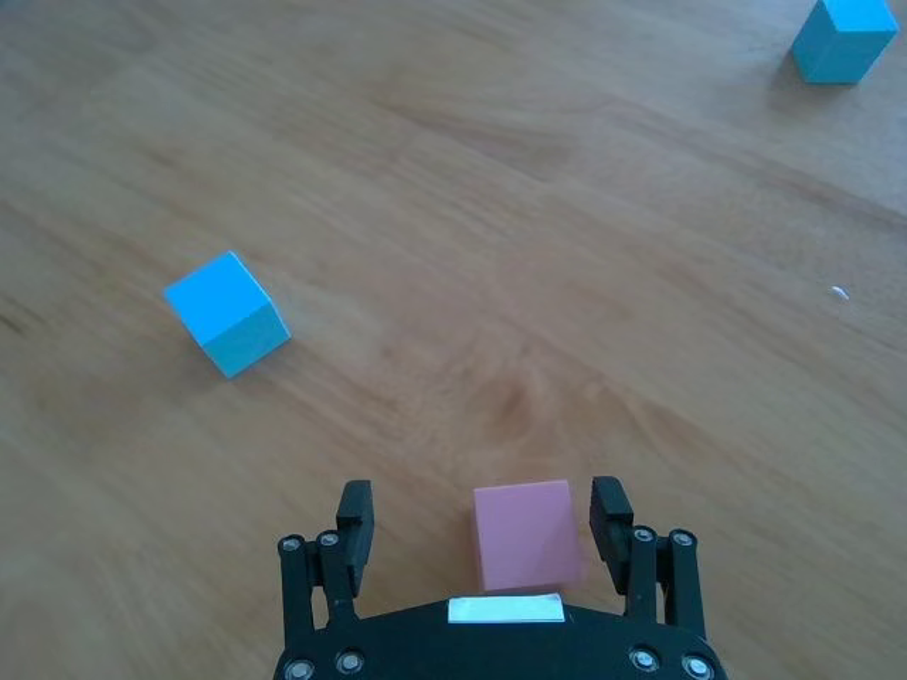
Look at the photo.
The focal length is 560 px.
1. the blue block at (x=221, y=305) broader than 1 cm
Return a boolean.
True
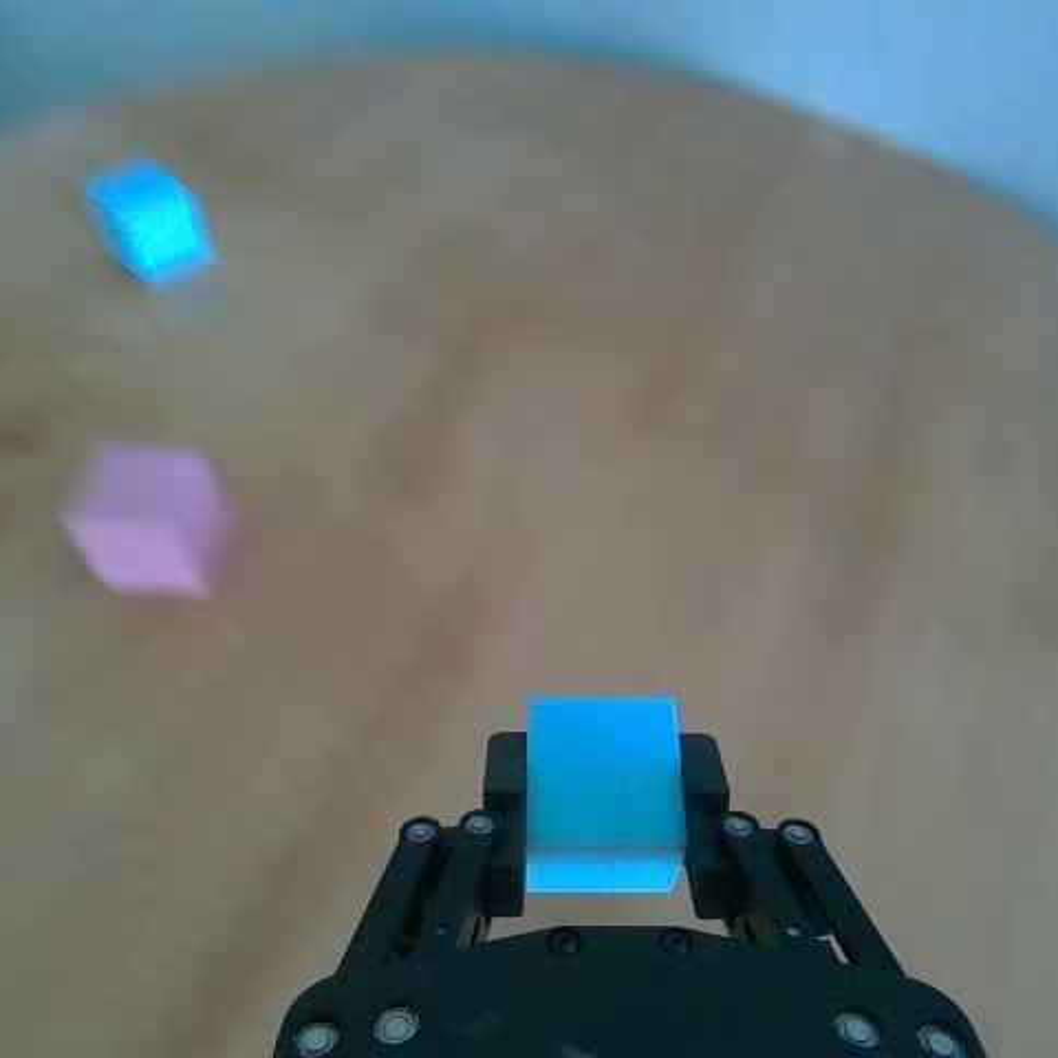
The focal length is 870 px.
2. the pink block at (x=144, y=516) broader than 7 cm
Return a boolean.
False
